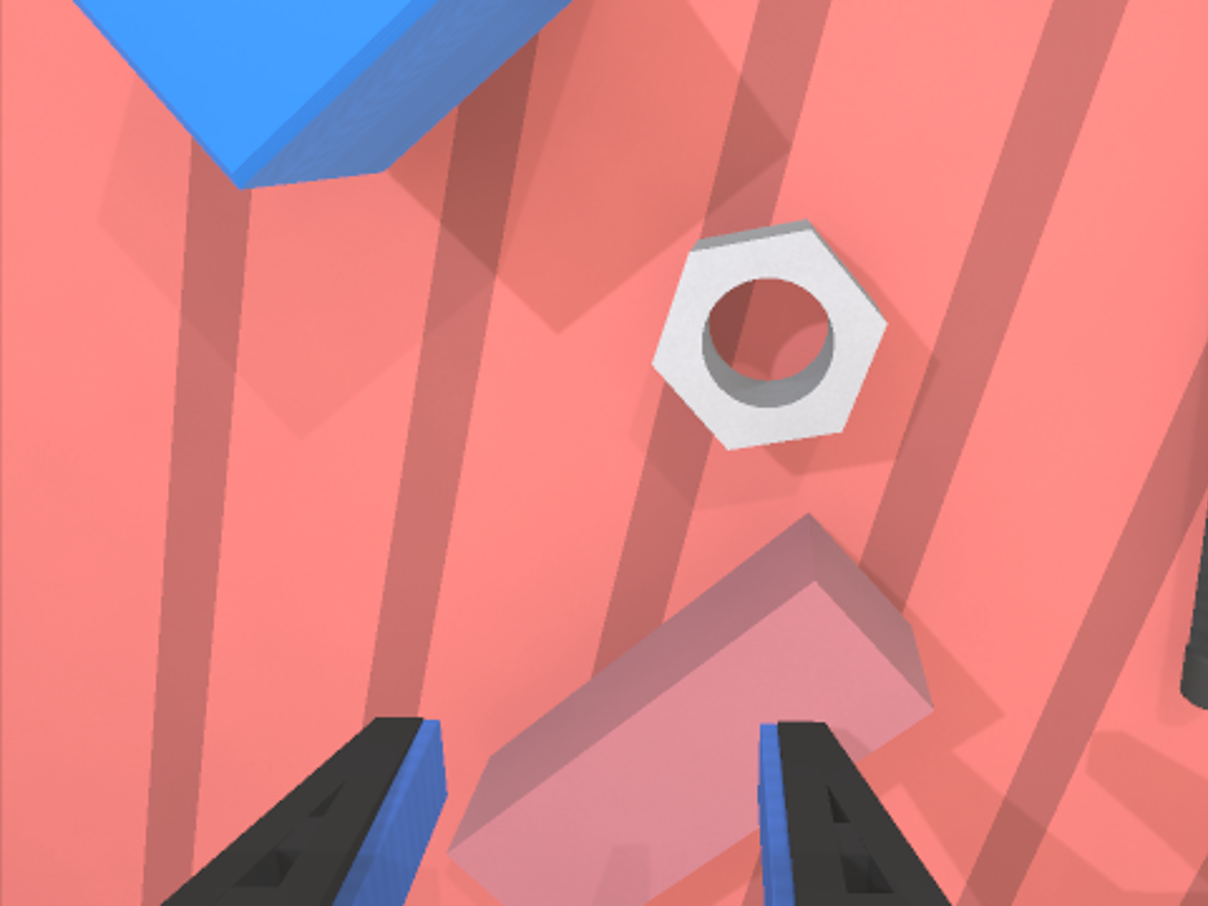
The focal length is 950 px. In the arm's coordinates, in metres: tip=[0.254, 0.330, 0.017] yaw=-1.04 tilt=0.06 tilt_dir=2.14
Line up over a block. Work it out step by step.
Block: at (690, 731)
Where the gripper would land: (686, 446)
Error right in the image ≈ 0.003 m
Error up in the image ≈ -0.041 m
Image right, in the arm's axes = (cos(yaw), sin(yaw)) = (cos(-1.04), sin(-1.04)) = (0.506, -0.862)
Image up, in the arm's axes = (-sin(yaw), cos(yaw)) = (0.862, 0.506)
Move = error right × image right + error up × image up = 0.003 × (0.506, -0.862) + (-0.041) × (0.862, 0.506) = (-0.034, -0.023) m
Goal = tip + move = (0.254, 0.330) + (-0.034, -0.023) = (0.220, 0.307) m
Distance to move = √((-0.034)² + (-0.023)²) = 0.041 m
Already lined up (within 0.02 m)? 0.041 ≥ 0.02, so no
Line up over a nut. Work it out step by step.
Nut: at (791, 396)
Where the gripper would land: (686, 446)
Error right in the image ≈ 0.018 m
Error up in the image ≈ 0.014 m
Image right, in the arm's axes = (cos(yaw), sin(yaw)) = (cos(-1.04), sin(-1.04)) = (0.506, -0.862)
Image up, in the arm's axes = (-sin(yaw), cos(yaw)) = (0.862, 0.506)
Move = error right × image right + error up × image up = 0.018 × (0.506, -0.862) + 0.014 × (0.862, 0.506) = (0.021, -0.008) m
Goal = tip + move = (0.254, 0.330) + (0.021, -0.008) = (0.275, 0.322) m
Distance to move = √(0.021² + (-0.008)²) = 0.022 m
Already lined up (within 0.02 m)? 0.022 ≥ 0.02, so no
